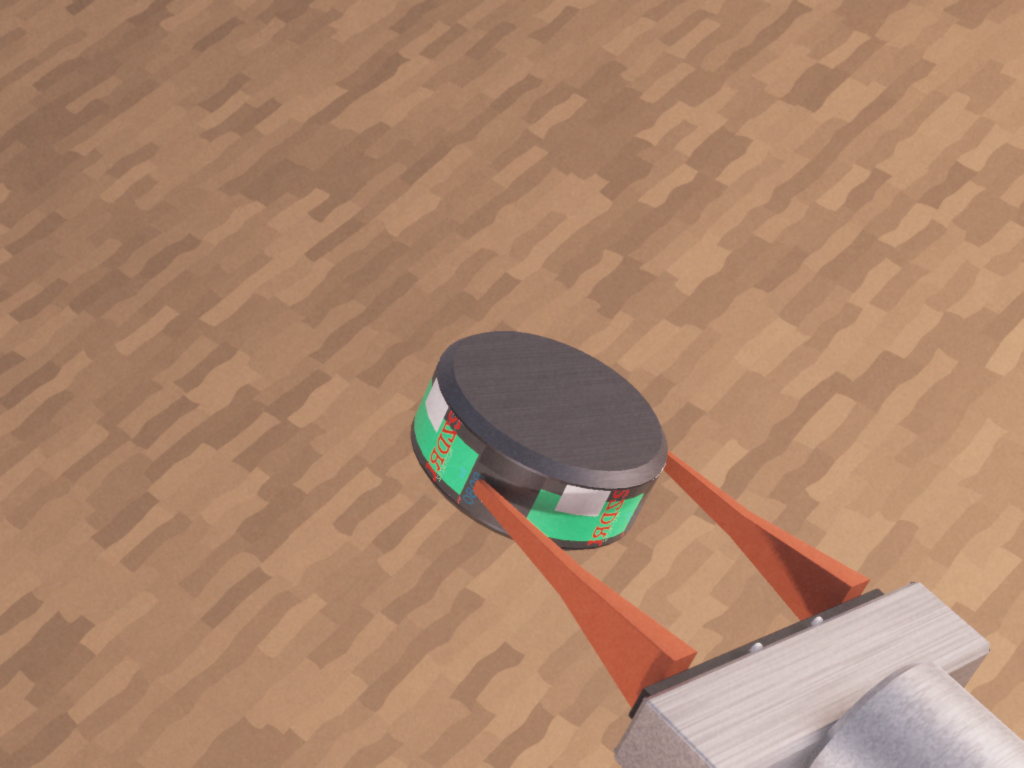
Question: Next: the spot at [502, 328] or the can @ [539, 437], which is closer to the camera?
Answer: the can @ [539, 437]

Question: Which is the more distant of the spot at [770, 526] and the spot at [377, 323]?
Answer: the spot at [377, 323]

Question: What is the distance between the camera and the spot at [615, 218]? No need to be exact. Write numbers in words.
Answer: two hundred forty-seven centimetres

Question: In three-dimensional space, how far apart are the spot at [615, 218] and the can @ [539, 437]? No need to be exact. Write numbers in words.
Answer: one hundred eighty-seven centimetres

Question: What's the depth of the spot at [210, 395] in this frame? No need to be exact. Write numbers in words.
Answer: two hundred thirty-four centimetres

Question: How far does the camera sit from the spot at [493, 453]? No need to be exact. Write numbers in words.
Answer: sixty centimetres

